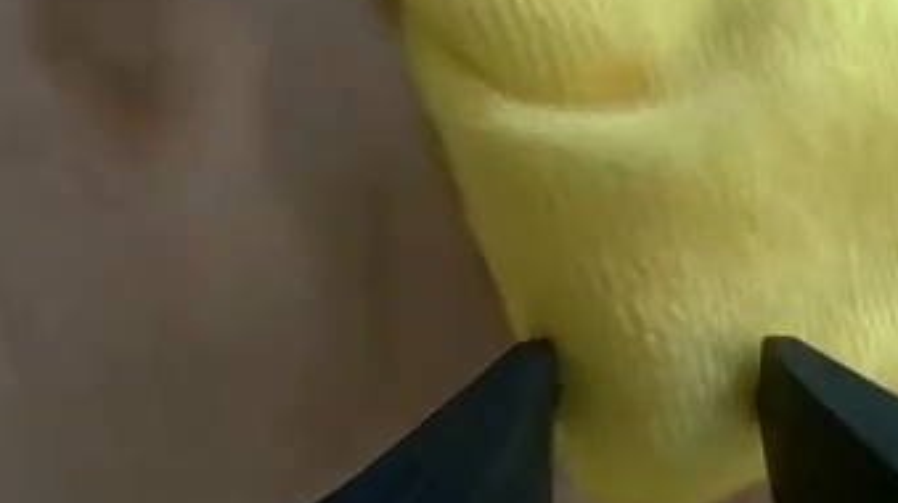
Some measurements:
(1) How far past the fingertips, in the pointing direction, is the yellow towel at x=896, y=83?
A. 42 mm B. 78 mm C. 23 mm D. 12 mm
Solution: C. 23 mm
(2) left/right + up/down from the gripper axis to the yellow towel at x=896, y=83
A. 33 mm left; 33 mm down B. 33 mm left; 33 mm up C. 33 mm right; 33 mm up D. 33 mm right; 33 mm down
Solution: C. 33 mm right; 33 mm up
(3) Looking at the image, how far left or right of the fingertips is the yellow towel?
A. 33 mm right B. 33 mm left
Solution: A. 33 mm right
